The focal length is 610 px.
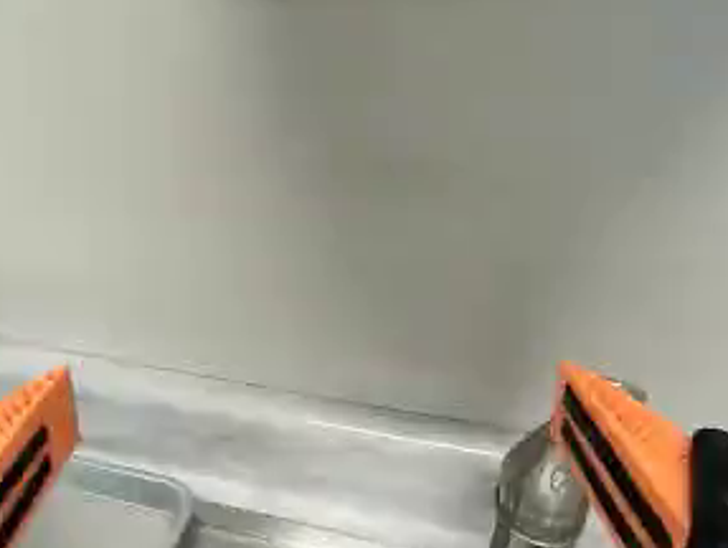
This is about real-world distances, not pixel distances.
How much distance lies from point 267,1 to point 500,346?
269 mm

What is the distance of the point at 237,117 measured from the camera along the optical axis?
36.2 centimetres

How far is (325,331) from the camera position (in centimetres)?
45.2

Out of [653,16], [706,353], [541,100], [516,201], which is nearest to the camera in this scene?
[653,16]

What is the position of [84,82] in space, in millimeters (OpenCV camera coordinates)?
(-178, -122, 366)

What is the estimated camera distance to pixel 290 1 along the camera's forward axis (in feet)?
1.031

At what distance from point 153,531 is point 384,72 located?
40.2cm

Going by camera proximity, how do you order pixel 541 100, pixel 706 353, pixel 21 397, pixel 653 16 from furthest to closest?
1. pixel 706 353
2. pixel 541 100
3. pixel 653 16
4. pixel 21 397

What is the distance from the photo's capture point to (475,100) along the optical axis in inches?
13.00

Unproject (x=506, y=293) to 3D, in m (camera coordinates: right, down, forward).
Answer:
(0.090, 0.011, 0.402)

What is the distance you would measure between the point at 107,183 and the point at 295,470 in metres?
0.274

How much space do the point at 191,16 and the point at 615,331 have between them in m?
0.322

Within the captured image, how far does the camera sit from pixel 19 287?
1.610 ft

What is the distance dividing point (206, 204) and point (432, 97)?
0.553 ft

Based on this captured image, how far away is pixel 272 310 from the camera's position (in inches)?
17.72

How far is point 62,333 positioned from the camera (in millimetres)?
514

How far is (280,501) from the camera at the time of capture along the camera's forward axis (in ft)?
1.710

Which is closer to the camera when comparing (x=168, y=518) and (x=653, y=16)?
(x=653, y=16)

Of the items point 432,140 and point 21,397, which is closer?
point 21,397

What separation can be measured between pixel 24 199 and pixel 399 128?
0.289 m

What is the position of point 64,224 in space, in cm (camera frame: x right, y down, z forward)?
(-22.7, -3.8, 44.0)

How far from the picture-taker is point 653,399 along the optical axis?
0.432 meters

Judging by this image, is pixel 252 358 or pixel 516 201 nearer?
pixel 516 201
